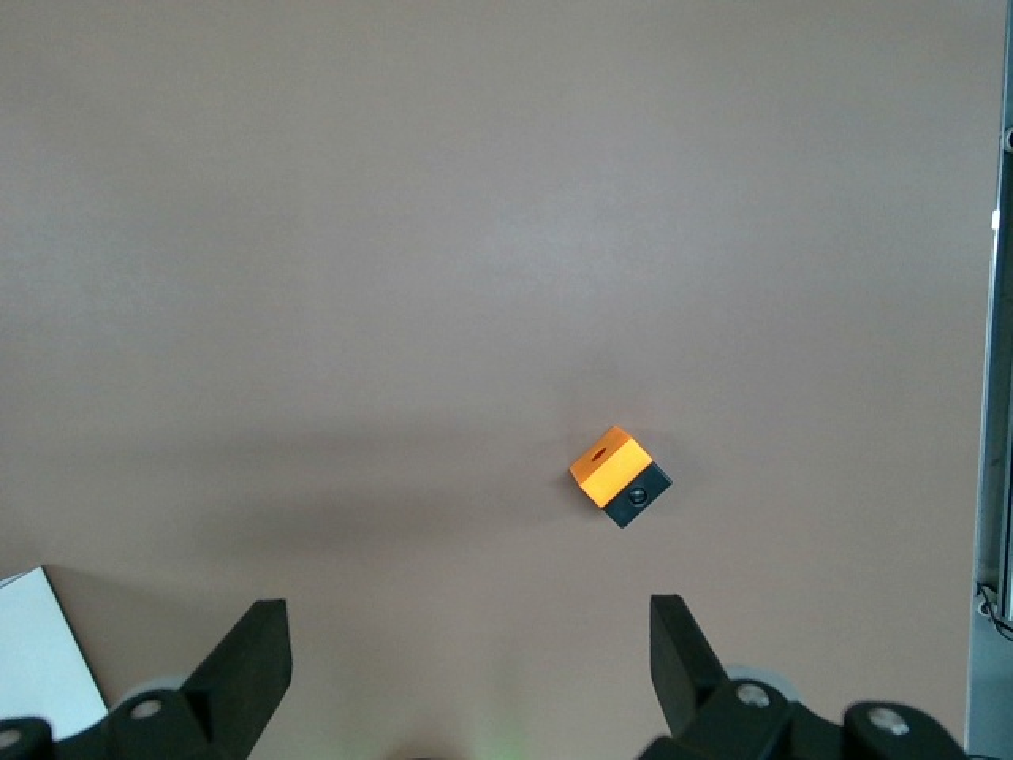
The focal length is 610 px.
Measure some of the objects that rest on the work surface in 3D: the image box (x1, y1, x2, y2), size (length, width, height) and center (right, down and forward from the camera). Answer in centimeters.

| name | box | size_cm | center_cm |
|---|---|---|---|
| orange and black block | [570, 426, 671, 527] | [7.3, 7.1, 7.6] | [11.4, 9.6, 64.4] |

